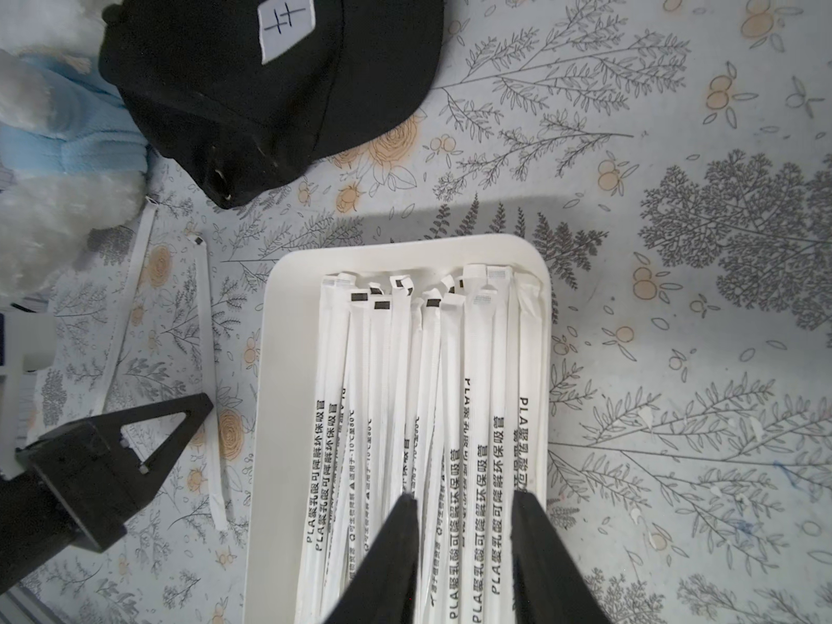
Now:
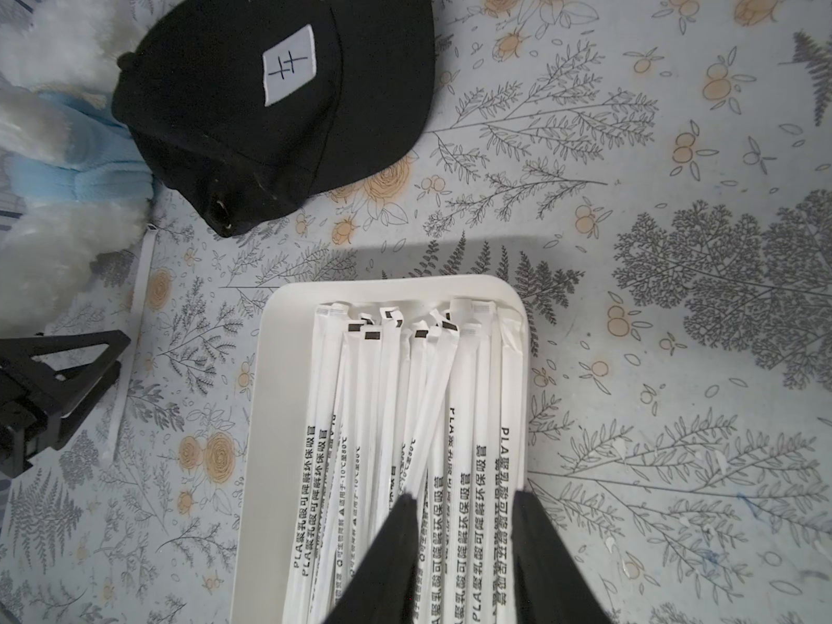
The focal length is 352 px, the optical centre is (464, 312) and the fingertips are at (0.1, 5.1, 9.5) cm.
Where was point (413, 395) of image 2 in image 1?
[426, 366]
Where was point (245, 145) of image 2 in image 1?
[243, 105]
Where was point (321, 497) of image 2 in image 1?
[332, 472]
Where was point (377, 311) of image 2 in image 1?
[386, 280]
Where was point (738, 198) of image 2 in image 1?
[780, 145]
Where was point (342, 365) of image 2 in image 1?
[351, 337]
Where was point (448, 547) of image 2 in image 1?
[465, 520]
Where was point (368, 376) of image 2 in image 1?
[378, 348]
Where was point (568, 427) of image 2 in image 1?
[590, 396]
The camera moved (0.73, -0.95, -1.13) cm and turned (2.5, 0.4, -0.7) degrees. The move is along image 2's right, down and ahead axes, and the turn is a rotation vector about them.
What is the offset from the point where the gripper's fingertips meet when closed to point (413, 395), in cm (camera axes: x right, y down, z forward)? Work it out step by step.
In image 1: (426, 366)
Lens distortion: small, but non-square pixels can throw off triangulation
Depth by eye ≈ 23.2 cm
Right of the camera ≈ -3.4 cm
Down from the camera ≈ 5.1 cm
From the fingertips = (right, down, depth) − fingertips = (-3.4, 5.1, 23.2) − (0.1, 5.1, 9.5) = (-3.5, 0.0, 13.7) cm
Would the fingertips close on that exact spot? no
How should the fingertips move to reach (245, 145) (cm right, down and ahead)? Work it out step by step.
In image 1: (243, 105)
Lens distortion: small
Corrected for the turn = (243, 105) rotated by (-2.5, -0.4, 0.7) degrees = (247, 122)
Disparity in y = 122 − 145 = -23 px
Pixels from centre = 122 − 312 = -190 px
Depth = (focal length × move down − pixels from centre × move ahead) / disparity = (352 × (-0.95) − (-190) × (-1.13)) / (-23) = (-334.4 − 214.7) / (-23) = -549.1 / (-23) = 23.9 cm
Right of the camera ≈ -14.9 cm
Down from the camera ≈ -10.6 cm
From the fingertips = (right, down, depth) − fingertips = (-14.9, -10.6, 23.9) − (0.1, 5.1, 9.5) = (-15.0, -15.7, 14.4) cm
Would the fingertips close on that exact spot? no
